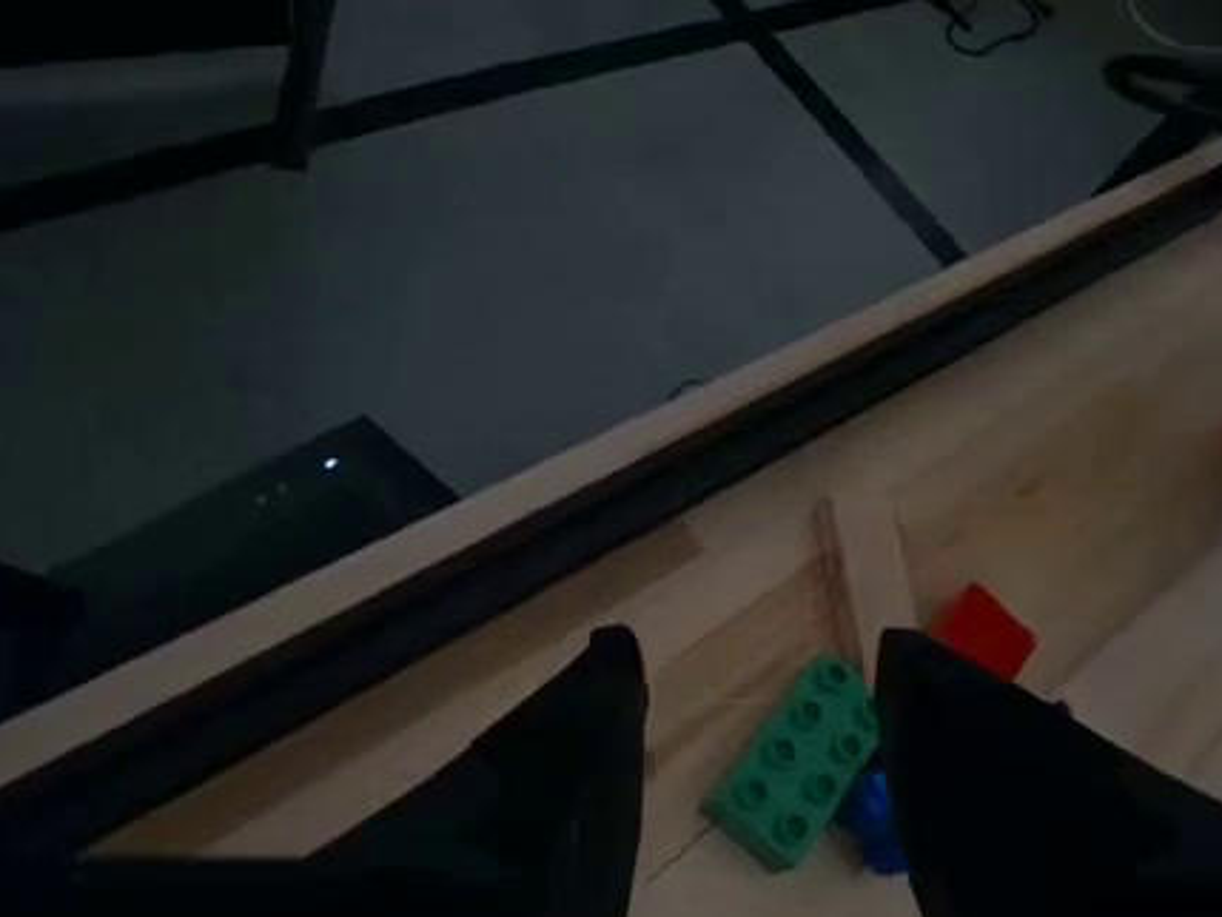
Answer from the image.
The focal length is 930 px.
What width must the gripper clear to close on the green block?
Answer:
3.1 cm
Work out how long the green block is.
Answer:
6.4 cm
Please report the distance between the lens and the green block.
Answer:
27.5 cm
